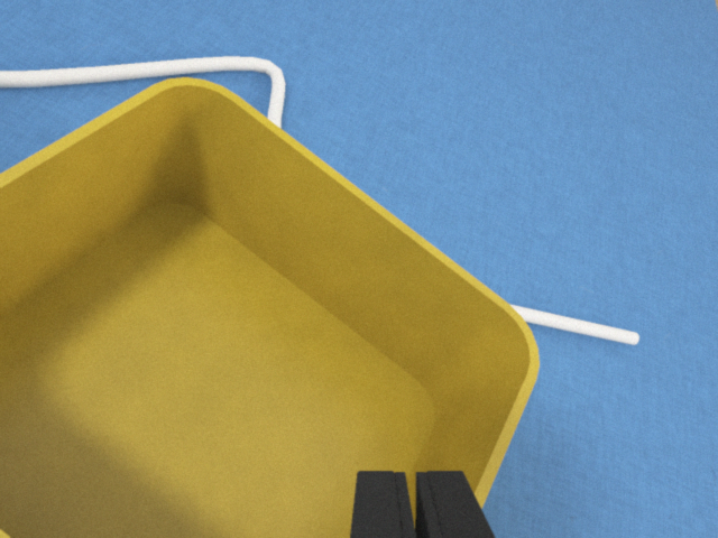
<question>What's the distance from my viewpoint to point column 542, row 6?
A: 24 cm B: 45 cm</question>
<answer>B</answer>
<question>Is it point column 223, row 274 or point column 451, row 140 that's farther from the camera?
A: point column 451, row 140 B: point column 223, row 274</question>
<answer>A</answer>
<question>Tell me the distance from the viewpoint to the bin seen at column 229, row 334.
A: 47 cm B: 22 cm C: 101 cm D: 217 cm</question>
<answer>B</answer>
<question>distance from point column 691, row 119 to the bin seen at column 229, row 334?
A: 59 cm B: 41 cm</question>
<answer>B</answer>
<question>What's the distance between point column 451, row 140 and point column 223, row 274?
A: 16 cm B: 84 cm C: 49 cm D: 28 cm</question>
<answer>A</answer>
<question>What's the depth to point column 691, row 119?
A: 71 cm B: 45 cm</question>
<answer>B</answer>
<question>So how far away from us is point column 701, row 488 in this picture?
A: 27 cm B: 16 cm</question>
<answer>A</answer>
<question>Give me the depth of point column 229, row 400.
A: 7 cm B: 20 cm C: 12 cm</question>
<answer>B</answer>
